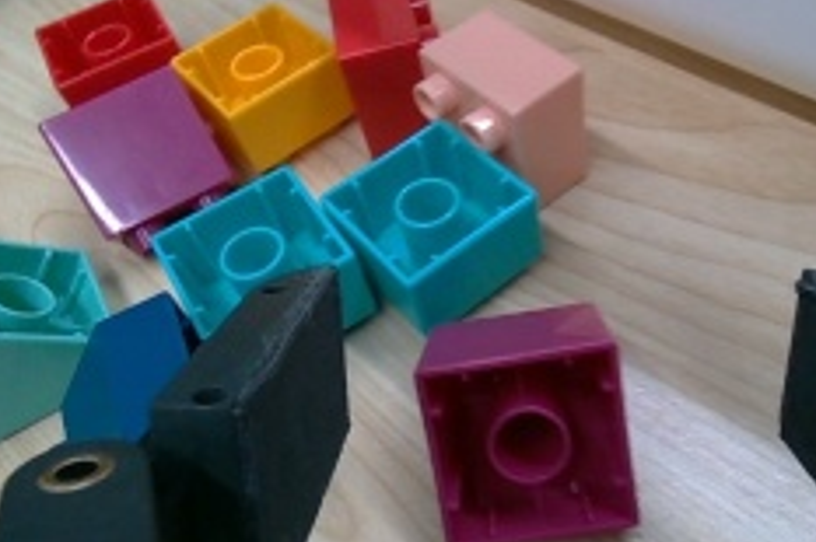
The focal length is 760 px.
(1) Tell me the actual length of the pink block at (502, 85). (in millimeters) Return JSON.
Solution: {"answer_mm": 41}
